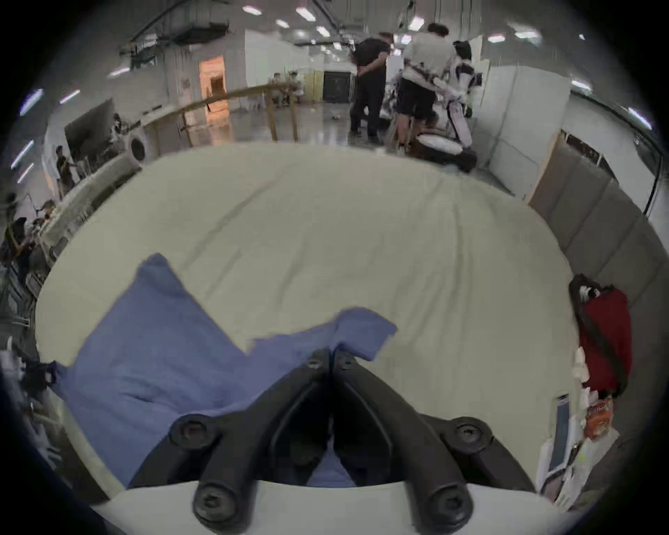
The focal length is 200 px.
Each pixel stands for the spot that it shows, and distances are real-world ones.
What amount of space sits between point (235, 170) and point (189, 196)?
16.8cm

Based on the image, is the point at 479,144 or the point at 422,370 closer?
the point at 422,370

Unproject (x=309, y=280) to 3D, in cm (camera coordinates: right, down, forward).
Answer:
(-3.4, 1.8, 26.9)

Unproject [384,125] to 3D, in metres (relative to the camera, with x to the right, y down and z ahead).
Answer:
(0.805, -2.282, 2.580)

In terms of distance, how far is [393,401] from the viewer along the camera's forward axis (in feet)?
0.207

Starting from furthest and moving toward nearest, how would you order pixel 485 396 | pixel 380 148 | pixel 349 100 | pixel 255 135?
pixel 349 100
pixel 255 135
pixel 380 148
pixel 485 396

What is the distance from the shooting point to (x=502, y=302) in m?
0.253

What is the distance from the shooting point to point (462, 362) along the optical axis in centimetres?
19.8

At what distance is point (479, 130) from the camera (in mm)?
2080

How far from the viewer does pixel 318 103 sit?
531.7 centimetres

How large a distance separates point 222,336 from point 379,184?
0.467m

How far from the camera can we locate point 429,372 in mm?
193

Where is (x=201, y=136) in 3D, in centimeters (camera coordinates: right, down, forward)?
(-319.7, -317.3, 335.1)

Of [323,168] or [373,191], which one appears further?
[323,168]

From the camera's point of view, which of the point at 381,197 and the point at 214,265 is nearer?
the point at 214,265

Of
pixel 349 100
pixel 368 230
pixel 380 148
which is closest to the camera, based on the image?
pixel 368 230

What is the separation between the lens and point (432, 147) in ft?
5.223

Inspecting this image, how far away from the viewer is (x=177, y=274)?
0.261 metres

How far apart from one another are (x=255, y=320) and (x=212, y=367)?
0.262 ft

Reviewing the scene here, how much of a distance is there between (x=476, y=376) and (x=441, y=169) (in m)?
0.709

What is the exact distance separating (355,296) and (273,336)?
0.380ft

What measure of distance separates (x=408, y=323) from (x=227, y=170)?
0.647 m

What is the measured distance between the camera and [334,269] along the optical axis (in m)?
0.283
